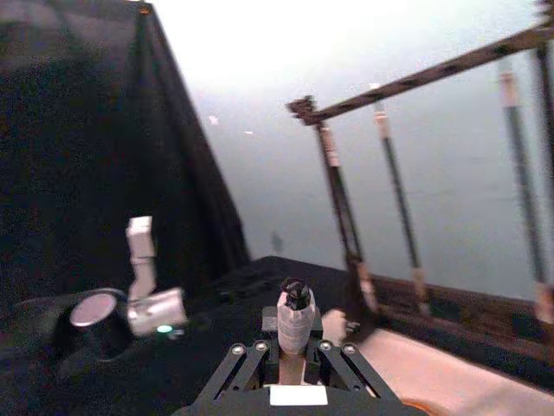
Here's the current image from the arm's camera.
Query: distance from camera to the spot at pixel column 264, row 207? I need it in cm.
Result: 98.9 centimetres
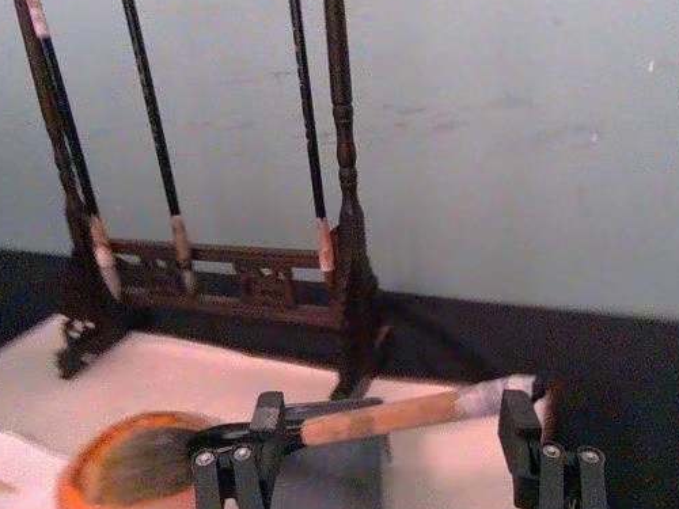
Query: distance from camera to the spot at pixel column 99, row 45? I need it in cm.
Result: 58.7 centimetres
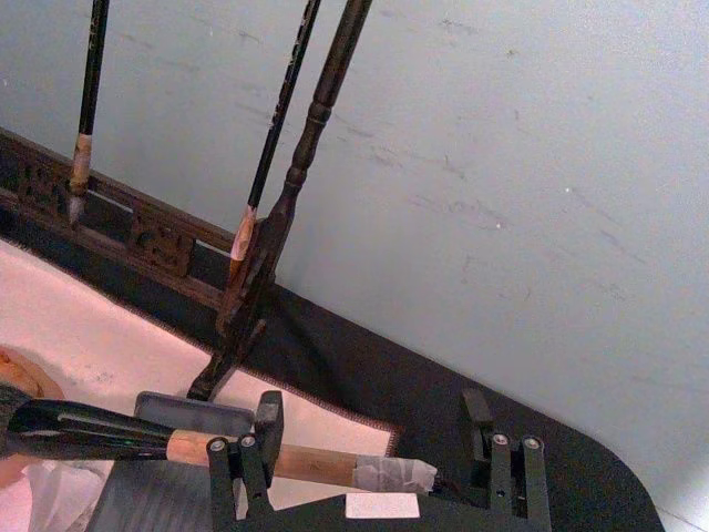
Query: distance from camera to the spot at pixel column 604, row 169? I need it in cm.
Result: 35.5 centimetres
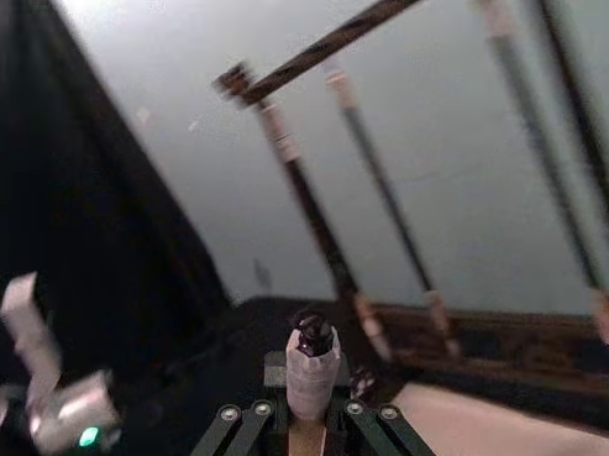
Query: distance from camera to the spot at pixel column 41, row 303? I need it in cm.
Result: 41.7 centimetres
